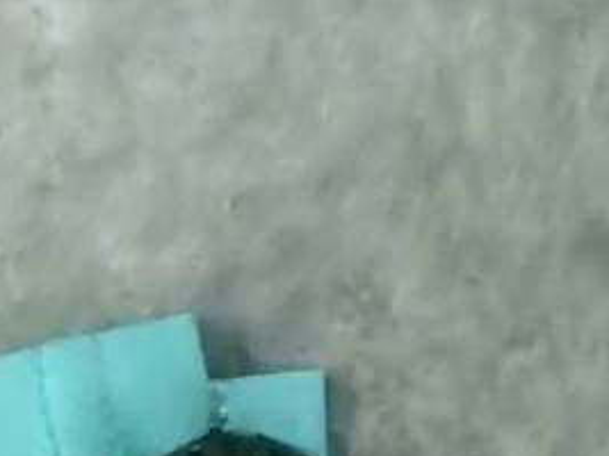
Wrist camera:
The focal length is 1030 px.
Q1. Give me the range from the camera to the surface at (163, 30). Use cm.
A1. 12 cm

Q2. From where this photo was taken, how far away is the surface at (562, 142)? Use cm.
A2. 12 cm

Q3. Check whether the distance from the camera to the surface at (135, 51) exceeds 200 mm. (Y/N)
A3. N

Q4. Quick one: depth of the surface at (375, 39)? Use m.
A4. 0.12 m

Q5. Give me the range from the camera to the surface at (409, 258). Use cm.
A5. 12 cm

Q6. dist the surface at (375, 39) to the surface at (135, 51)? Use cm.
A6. 3 cm

